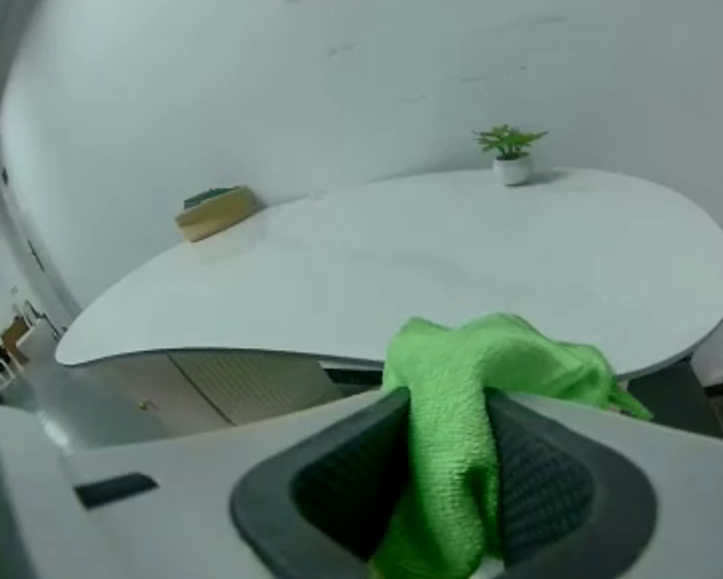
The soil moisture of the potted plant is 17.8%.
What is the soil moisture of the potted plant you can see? The soil moisture of the potted plant is 17.8%.
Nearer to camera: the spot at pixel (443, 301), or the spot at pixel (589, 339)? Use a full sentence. Comparing the spot at pixel (443, 301) and the spot at pixel (589, 339), the smaller distance from the camera belongs to the spot at pixel (589, 339).
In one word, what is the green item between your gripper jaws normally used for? Cleaning
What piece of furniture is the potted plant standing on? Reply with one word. Table
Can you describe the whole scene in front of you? My dark gripper jaws are holding a bright green cloth in front of a white table with a curved edge. Near the back of the table are a small green plant in a white pot and a tan container with something dark green in it. A plain pale wall rises behind the table.
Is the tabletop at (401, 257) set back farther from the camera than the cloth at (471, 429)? Yes.
